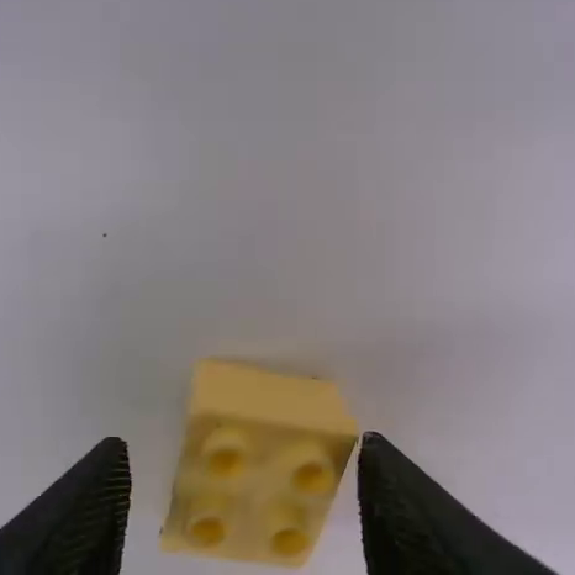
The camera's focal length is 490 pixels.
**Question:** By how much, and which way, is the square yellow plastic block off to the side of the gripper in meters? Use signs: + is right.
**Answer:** +0.005

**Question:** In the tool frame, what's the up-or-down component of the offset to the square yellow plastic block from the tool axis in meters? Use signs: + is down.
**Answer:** -0.011

